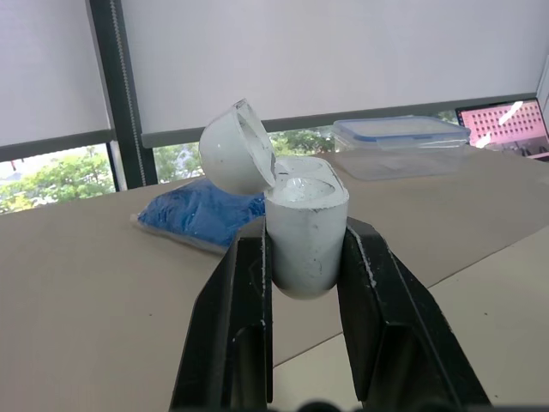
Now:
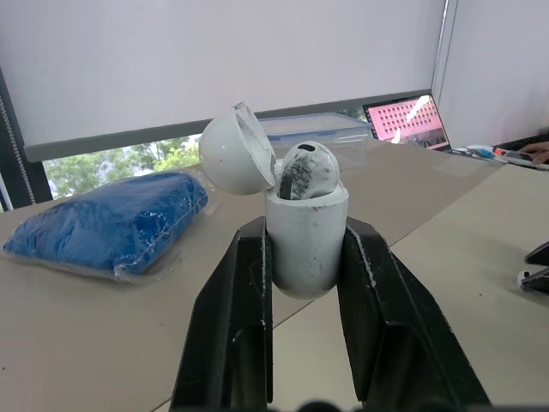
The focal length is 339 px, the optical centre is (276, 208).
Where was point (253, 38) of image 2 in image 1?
[348, 38]
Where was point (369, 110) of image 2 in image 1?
[462, 114]
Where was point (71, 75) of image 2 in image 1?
[184, 73]
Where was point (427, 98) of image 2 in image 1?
[530, 102]
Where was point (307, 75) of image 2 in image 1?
[399, 76]
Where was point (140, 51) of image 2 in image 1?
[244, 51]
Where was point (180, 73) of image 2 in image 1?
[277, 72]
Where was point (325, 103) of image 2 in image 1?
[415, 105]
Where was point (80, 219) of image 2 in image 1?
[202, 200]
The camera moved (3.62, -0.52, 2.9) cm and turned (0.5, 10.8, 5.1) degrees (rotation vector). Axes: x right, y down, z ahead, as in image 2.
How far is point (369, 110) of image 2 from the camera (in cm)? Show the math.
Match in image 1: (462, 114)
Lens distortion: small
Corrected for the turn = (462, 114) rotated by (-0.5, -10.8, -5.1) degrees = (378, 112)
Parallax in x = 378 - 369 = 9 px, too small to triangulate
Estimated depth ~ 92.2 cm
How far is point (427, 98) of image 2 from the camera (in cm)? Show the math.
Match in image 1: (530, 102)
Lens distortion: small
Corrected for the turn = (530, 102) rotated by (-0.5, -10.8, -5.1) degrees = (433, 99)
Parallax in x = 433 - 427 = 6 px, too small to triangulate
Estimated depth ~ 101.9 cm
